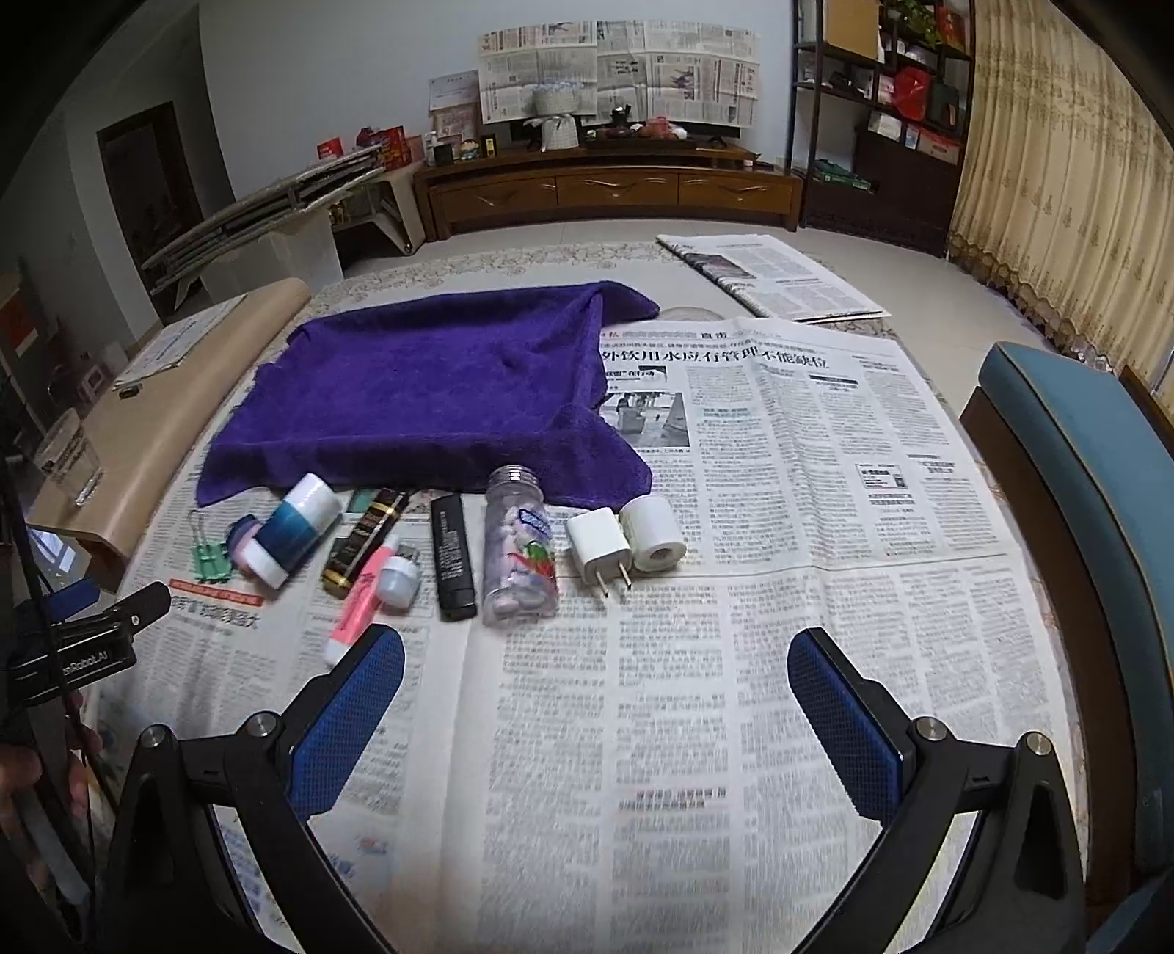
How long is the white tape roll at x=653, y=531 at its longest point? 1.7 inches
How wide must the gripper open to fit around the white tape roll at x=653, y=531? 1.1 inches
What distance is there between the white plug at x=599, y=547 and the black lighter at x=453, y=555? 3.2 inches
